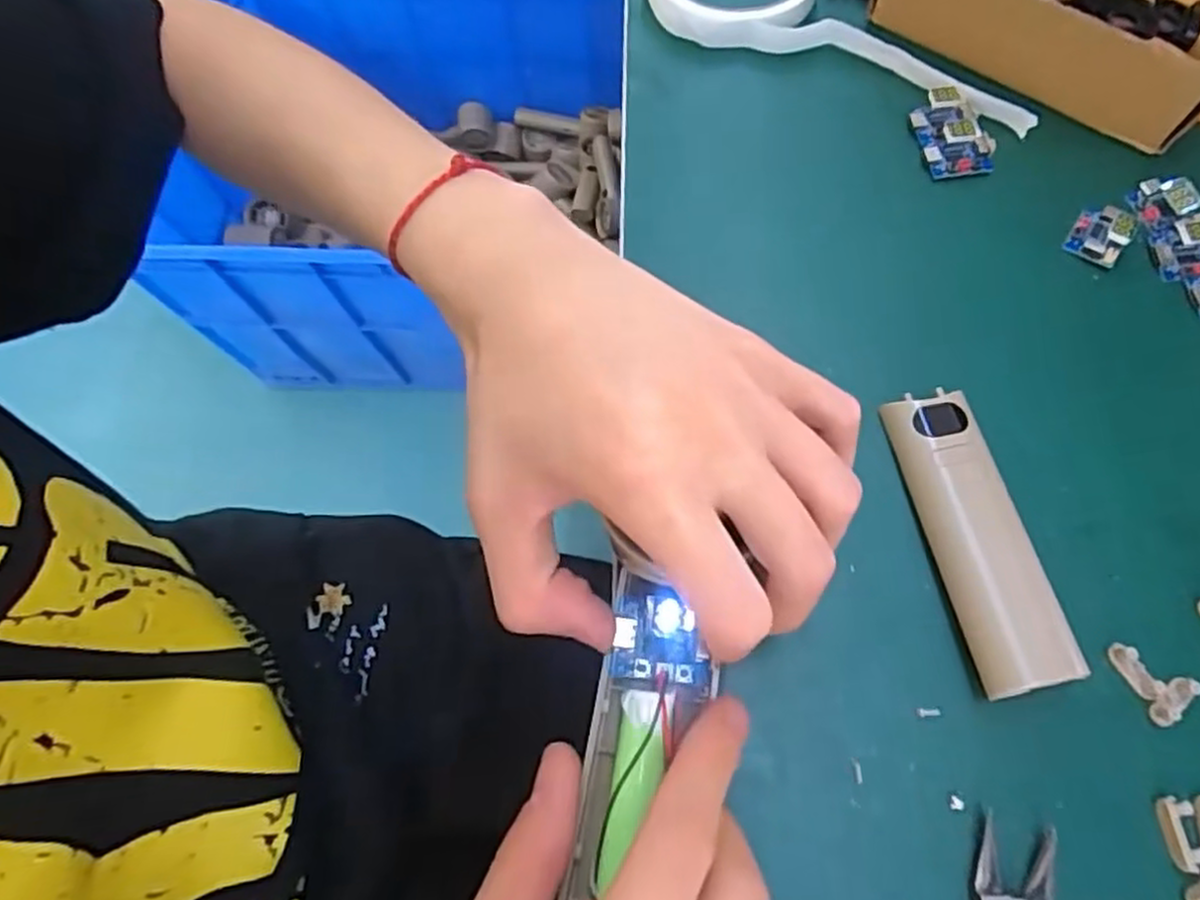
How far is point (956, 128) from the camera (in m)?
0.337
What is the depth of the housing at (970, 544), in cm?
25.5
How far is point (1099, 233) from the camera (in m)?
0.315
